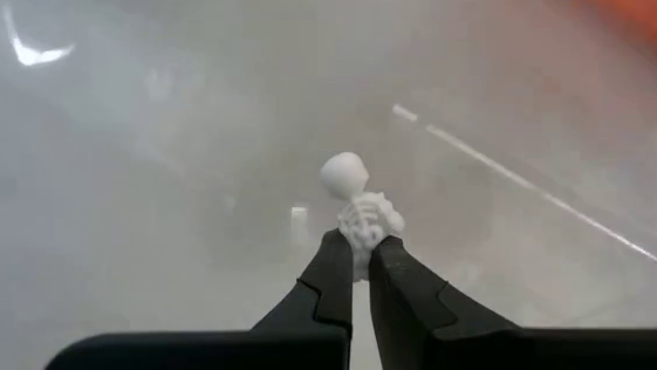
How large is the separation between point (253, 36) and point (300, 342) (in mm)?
135

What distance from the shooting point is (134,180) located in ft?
0.513

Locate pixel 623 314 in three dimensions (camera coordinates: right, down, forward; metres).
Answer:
(0.121, 0.053, 0.151)

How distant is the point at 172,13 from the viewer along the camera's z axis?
148 millimetres

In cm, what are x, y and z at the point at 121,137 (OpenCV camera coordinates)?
(-8.3, -1.9, 15.5)

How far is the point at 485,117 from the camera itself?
145mm

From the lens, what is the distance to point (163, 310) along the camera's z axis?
16.3 centimetres

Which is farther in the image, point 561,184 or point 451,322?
point 561,184

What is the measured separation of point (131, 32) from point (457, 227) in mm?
149

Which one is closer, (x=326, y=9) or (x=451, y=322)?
(x=451, y=322)

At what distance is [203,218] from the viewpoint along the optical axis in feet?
0.514

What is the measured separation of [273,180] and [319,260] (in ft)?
0.237

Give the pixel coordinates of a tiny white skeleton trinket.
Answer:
(357, 205)

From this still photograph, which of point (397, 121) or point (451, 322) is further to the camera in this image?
point (397, 121)

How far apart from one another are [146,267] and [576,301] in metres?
0.179

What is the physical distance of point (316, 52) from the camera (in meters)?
0.146

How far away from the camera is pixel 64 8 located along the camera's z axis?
0.150m

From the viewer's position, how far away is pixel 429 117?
0.147 metres
